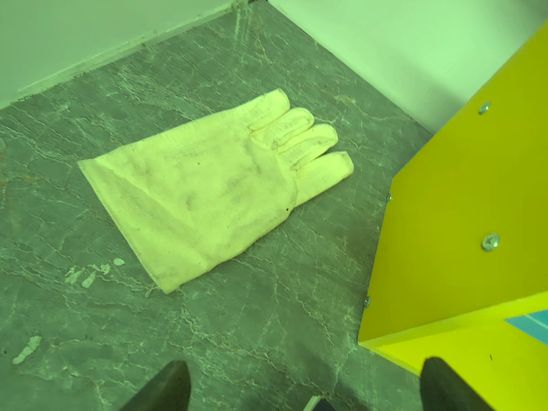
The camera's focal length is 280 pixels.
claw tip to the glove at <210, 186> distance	207 mm
